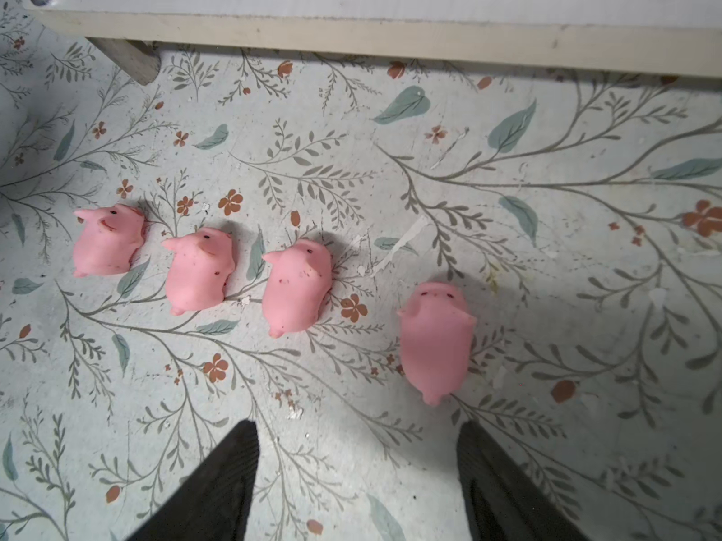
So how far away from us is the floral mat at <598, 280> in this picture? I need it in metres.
Estimated at 0.139 metres.
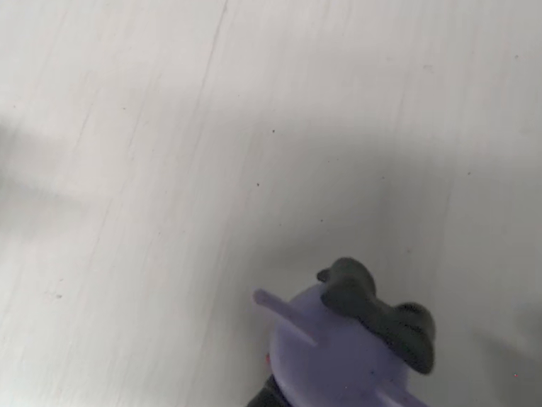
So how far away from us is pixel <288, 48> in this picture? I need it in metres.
Estimated at 0.165 metres.
